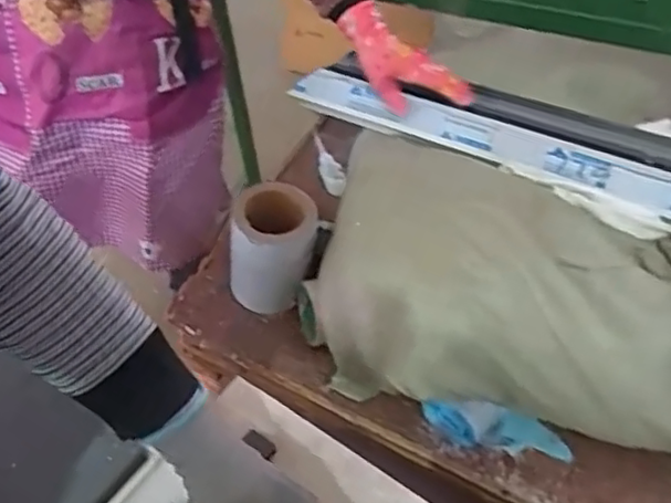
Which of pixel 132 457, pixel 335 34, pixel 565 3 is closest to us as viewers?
pixel 132 457

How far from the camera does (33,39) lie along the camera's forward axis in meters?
0.781

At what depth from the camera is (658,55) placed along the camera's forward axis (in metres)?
1.119

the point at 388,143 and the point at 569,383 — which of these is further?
the point at 388,143

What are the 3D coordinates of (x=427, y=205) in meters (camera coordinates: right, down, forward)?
(0.106, -0.054, 0.815)

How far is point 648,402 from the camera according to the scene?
73.4 cm

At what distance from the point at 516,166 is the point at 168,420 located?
577mm

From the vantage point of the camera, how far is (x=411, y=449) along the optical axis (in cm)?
81.4

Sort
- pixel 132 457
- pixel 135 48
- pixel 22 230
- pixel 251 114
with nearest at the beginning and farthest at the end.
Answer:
pixel 22 230 < pixel 132 457 < pixel 135 48 < pixel 251 114

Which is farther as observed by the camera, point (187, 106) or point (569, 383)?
point (187, 106)

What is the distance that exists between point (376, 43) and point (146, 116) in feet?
1.030

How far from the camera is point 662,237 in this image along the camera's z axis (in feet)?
2.735

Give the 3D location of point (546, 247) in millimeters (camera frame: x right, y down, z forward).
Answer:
(223, -5, 753)

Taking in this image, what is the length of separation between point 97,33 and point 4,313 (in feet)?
1.578

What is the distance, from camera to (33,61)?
789 mm

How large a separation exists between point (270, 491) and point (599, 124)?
652mm

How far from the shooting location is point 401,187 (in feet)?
2.819

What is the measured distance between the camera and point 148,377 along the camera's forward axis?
489mm

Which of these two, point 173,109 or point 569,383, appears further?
point 173,109

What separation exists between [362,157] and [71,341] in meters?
0.635

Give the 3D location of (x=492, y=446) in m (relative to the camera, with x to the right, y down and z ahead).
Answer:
(0.181, 0.226, 0.820)

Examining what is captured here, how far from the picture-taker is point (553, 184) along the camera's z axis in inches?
34.43

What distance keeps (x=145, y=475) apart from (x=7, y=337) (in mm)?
219
